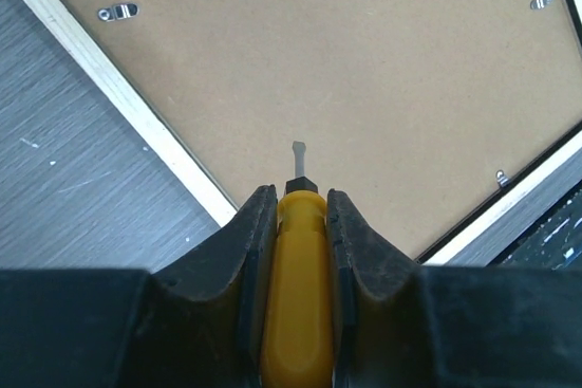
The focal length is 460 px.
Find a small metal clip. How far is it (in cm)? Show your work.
Pixel: (124, 11)
Edges: (98, 15), (138, 9)
Apparent size = √((138 − 98)² + (15 − 9)²) = 40 px
Real size ≈ 2.3 cm
Depth = focal length × real size / apparent size = 460 × 2.3 / 40 = 26.4 cm
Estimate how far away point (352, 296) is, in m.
0.033
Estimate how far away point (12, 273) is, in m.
0.034
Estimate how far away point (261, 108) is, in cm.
30.8
